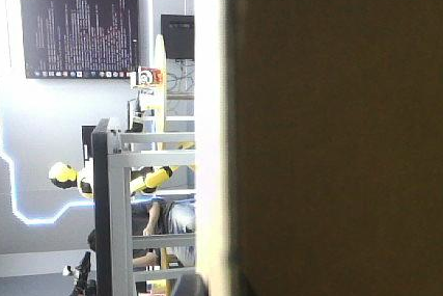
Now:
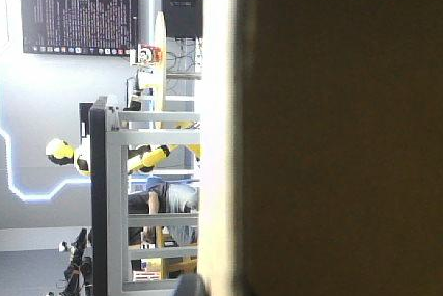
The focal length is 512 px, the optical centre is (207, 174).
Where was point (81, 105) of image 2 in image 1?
[83, 128]
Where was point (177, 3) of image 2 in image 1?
[176, 25]
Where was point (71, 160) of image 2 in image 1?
[74, 183]
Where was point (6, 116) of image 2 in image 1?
[9, 141]
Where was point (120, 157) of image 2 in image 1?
[123, 179]
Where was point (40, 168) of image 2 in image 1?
[44, 192]
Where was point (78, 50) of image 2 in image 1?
[79, 74]
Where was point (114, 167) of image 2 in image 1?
[117, 189]
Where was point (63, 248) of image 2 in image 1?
[68, 272]
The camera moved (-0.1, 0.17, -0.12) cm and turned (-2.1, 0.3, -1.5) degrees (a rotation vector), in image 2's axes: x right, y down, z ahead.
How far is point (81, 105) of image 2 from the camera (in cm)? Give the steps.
Match in image 1: (83, 128)
Lens distortion: small
Corrected for the turn = (83, 128) rotated by (2.1, -0.3, 1.5) degrees = (81, 106)
Disparity in y = 106 − 105 = 1 px, too small to triangulate
Depth by eye ≈ 578.6 cm
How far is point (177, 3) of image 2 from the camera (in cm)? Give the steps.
Match in image 1: (176, 25)
Lens distortion: small
Corrected for the turn = (176, 25) rotated by (2.1, -0.3, 1.5) degrees = (177, 4)
Disparity in y = 4 − 3 = 1 px, too small to triangulate
Depth by eye ≈ 555.5 cm
